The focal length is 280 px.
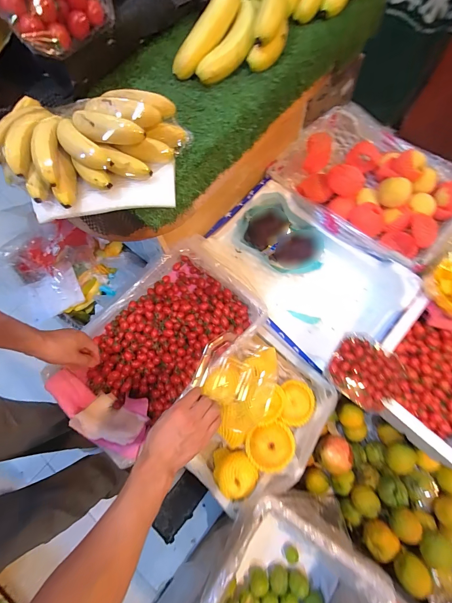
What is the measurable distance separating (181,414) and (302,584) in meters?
0.555

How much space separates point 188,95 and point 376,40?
1498mm

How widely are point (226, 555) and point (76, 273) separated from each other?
98.7 centimetres

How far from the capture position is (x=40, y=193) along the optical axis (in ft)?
1.191

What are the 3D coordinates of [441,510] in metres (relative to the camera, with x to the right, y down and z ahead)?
(0.554, 0.535, 0.706)

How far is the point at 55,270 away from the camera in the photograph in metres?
1.052

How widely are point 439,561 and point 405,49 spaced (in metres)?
1.971

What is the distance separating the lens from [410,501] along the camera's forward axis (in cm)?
73.6

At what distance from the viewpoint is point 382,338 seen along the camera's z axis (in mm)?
693

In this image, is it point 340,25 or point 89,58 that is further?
point 340,25

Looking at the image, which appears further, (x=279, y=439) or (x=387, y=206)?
(x=387, y=206)

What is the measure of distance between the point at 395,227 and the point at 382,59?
119.9 cm

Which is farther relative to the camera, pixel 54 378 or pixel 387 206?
pixel 387 206

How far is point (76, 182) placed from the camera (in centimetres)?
37.6

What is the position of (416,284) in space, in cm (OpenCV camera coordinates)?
(49.2, -4.3, 70.1)

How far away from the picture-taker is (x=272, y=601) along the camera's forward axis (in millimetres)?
625

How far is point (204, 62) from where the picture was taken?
1.356ft

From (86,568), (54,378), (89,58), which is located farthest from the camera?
(54,378)

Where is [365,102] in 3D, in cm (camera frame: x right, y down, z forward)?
(81.8, -116.0, 159.0)

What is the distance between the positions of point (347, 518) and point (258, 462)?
0.402 metres

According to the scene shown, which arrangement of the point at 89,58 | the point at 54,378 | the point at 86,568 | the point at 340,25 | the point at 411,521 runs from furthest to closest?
the point at 411,521, the point at 54,378, the point at 340,25, the point at 89,58, the point at 86,568

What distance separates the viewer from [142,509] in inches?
14.79

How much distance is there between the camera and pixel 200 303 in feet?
2.351
